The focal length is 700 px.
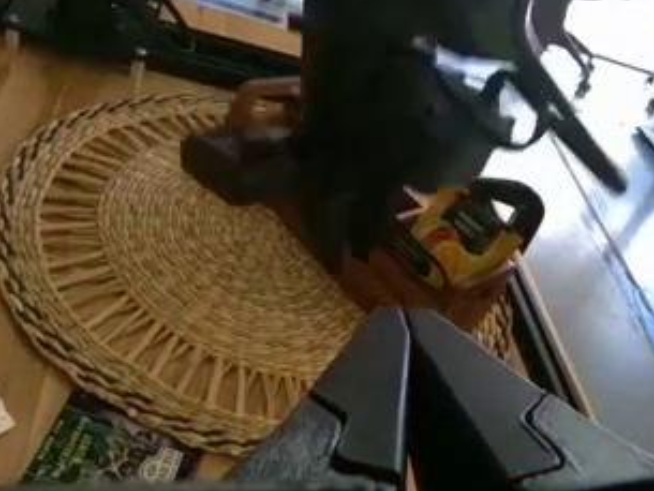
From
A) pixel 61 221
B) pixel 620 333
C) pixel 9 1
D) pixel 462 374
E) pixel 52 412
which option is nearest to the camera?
pixel 462 374

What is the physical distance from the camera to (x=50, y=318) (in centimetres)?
39.4

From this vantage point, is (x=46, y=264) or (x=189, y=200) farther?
(x=189, y=200)

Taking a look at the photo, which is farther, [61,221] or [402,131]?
[61,221]

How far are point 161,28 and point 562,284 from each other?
71.51 inches

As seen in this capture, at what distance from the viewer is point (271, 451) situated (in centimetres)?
6.4

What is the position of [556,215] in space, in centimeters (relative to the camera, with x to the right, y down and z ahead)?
(84.7, -11.2, 253.4)

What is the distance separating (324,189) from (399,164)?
4.4 cm

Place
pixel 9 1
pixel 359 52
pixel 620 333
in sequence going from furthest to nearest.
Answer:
pixel 620 333 → pixel 9 1 → pixel 359 52

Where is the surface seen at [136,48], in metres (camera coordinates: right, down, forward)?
(-0.173, -0.179, 0.628)

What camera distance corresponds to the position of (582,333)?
202.6 cm

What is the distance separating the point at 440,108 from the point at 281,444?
0.850ft

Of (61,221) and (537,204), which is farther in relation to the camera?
(537,204)

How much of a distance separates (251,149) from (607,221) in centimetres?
256.2

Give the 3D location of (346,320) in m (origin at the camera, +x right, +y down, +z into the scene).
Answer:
(0.014, 0.050, 0.473)

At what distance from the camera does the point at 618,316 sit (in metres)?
2.16

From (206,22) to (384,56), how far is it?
0.50m

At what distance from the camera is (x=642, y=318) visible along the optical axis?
2184 millimetres

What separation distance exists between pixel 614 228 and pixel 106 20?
2374 mm

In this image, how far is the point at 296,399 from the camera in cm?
41.2

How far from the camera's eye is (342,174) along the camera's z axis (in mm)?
351

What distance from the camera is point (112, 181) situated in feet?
1.65

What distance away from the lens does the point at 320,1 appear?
1.029 feet
